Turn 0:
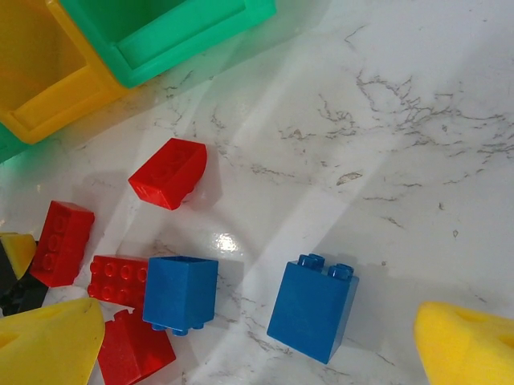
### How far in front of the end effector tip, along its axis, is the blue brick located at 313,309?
4 centimetres

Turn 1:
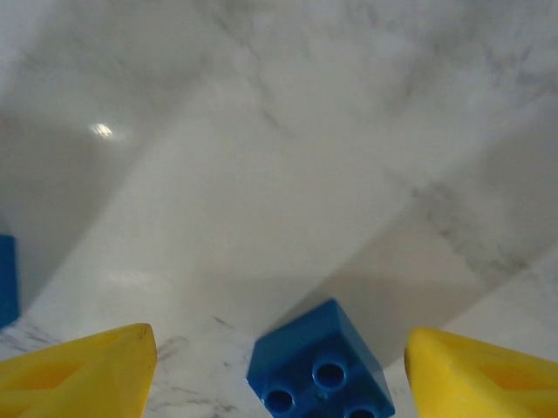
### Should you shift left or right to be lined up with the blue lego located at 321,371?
right

